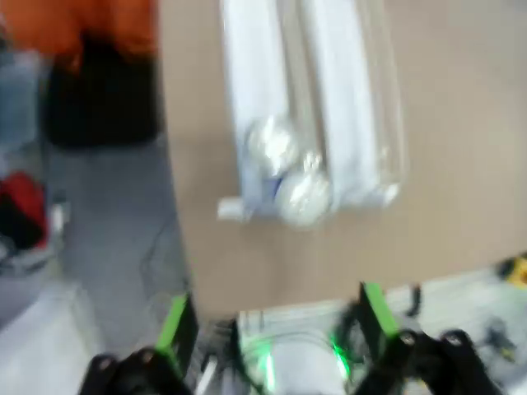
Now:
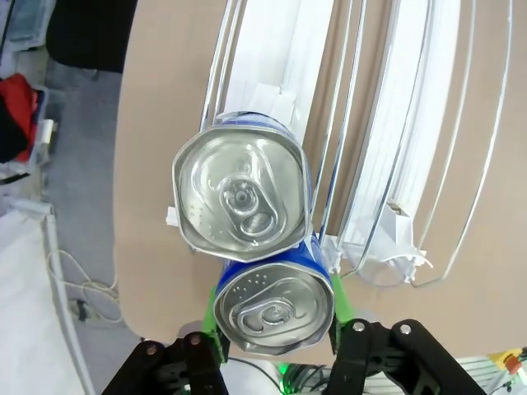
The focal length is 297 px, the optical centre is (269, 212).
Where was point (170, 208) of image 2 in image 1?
[220, 203]
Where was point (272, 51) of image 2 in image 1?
[258, 90]
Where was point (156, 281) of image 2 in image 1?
[219, 263]
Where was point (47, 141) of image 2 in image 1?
[59, 226]
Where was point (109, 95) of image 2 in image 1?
[109, 174]
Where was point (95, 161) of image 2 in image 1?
[111, 236]
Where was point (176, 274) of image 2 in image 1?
[233, 252]
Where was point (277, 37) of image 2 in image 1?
[259, 81]
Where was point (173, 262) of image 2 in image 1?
[229, 243]
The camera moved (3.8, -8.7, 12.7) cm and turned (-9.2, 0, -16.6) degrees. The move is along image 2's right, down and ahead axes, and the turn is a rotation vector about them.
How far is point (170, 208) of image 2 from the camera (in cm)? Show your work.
Match in image 1: (220, 203)
Lens distortion: small
With the camera's turn undone = (220, 203) rotated by (9.2, 0, 16.6) degrees = (231, 141)
Parallax in y = 141 - 208 = -67 px
Pixels from centre = 141 - 212 = -71 px
Depth = (focal length * move down - pixels from centre * move ahead) / parallax = (297 * (-8.7) - (-71) * 12.7) / (-67) = (-2583.9 - (-901.7)) / (-67) = -1682.2 / (-67) = 25.1 cm
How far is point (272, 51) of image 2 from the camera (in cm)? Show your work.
Match in image 1: (258, 90)
Lens distortion: too large to triangulate
Depth: about 20.7 cm
